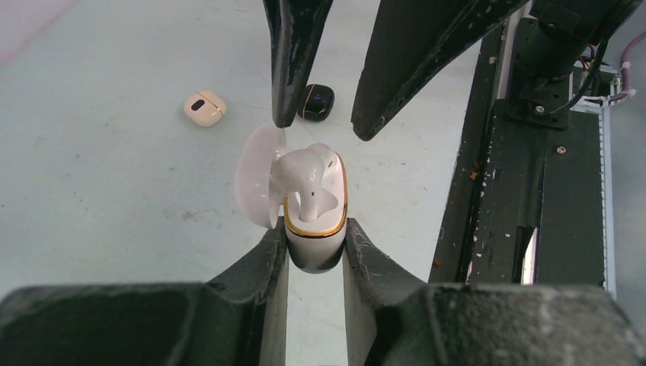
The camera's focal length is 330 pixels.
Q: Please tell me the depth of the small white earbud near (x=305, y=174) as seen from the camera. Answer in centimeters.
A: Roughly 10.8 centimeters.
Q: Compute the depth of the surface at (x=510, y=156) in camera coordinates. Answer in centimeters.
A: Roughly 37.6 centimeters.
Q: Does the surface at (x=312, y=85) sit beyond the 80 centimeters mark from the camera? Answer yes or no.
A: No.
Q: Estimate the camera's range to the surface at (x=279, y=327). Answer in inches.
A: Roughly 3.8 inches.
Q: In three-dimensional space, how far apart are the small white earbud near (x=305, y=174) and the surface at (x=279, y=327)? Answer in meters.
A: Roughly 0.047 meters.
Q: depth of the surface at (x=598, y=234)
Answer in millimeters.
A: Roughly 323 millimeters.
